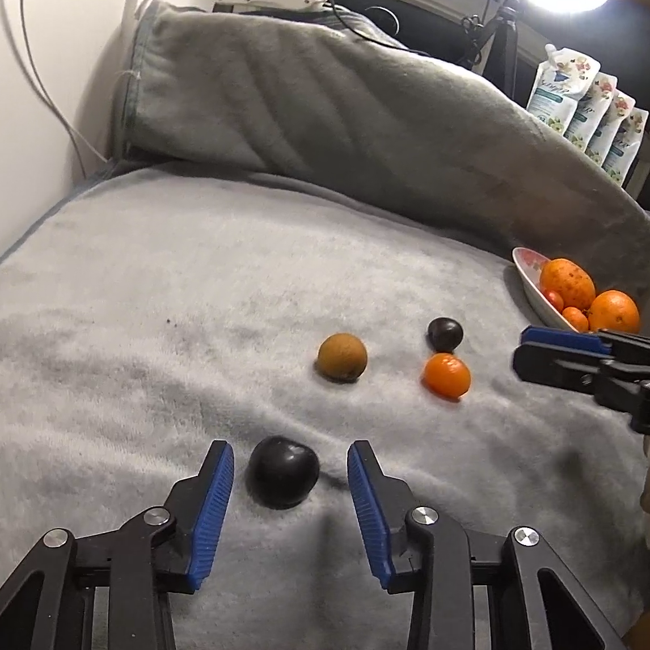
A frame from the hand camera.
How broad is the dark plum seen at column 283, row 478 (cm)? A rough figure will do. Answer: about 3 cm
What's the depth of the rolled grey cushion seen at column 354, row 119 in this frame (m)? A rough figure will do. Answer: about 0.28 m
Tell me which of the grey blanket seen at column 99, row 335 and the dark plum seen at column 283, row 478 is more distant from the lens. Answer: the grey blanket
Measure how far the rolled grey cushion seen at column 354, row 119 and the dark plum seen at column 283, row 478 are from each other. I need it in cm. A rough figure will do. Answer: about 33 cm
